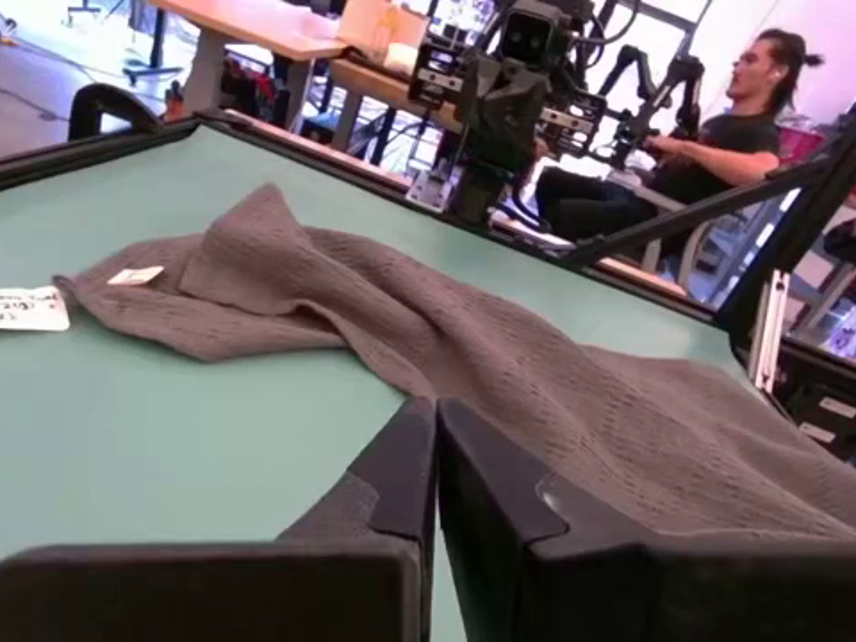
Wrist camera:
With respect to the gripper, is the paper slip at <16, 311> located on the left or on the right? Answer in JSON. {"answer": "left"}
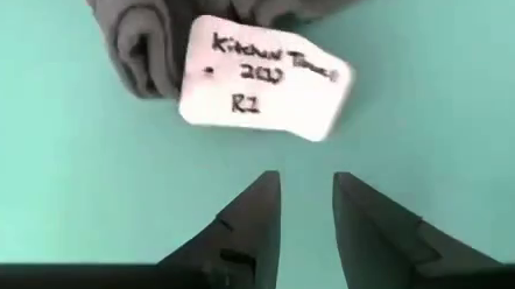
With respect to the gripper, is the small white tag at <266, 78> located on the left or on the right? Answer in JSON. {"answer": "left"}
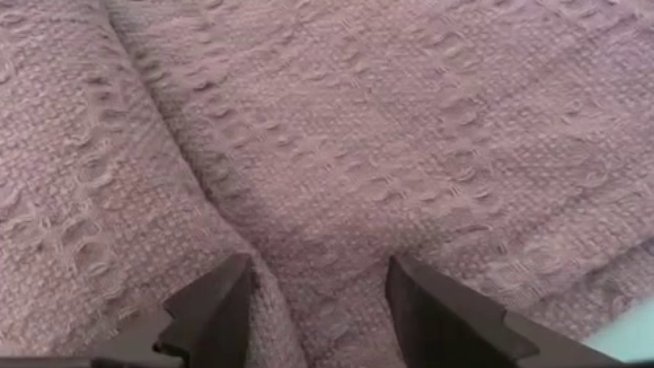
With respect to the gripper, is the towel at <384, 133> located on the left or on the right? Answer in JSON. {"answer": "right"}
